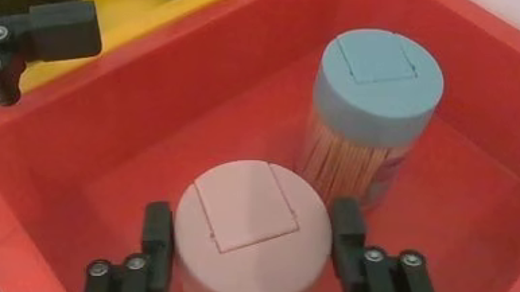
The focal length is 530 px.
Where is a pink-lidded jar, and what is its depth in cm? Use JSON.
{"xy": [247, 272], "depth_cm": 13.9}
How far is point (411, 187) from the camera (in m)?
0.264
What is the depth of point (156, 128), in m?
0.262
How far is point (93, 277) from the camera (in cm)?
13.4
